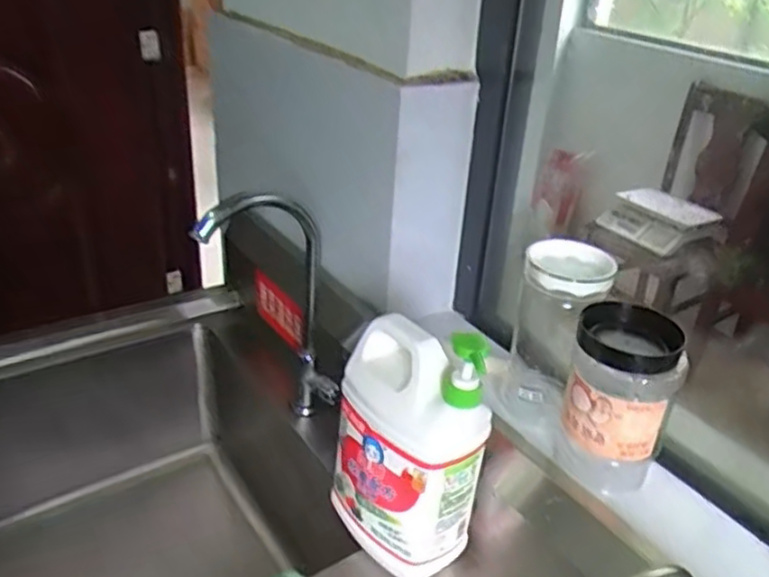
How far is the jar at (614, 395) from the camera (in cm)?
63.1
